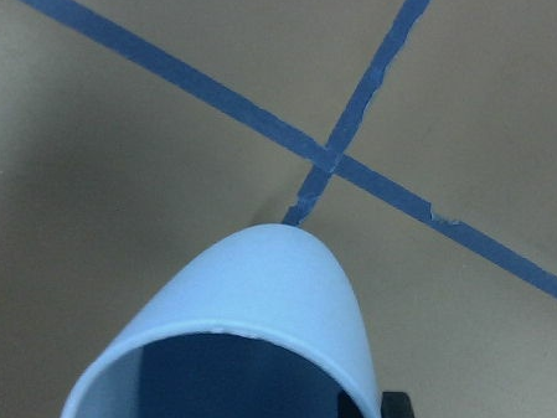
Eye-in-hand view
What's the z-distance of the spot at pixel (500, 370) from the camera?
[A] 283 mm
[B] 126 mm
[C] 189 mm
[A]
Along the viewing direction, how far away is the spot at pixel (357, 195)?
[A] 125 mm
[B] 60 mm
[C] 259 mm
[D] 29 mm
[C]
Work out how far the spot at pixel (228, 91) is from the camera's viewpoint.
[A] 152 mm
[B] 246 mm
[B]
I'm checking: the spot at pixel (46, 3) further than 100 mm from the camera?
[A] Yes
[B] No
[A]
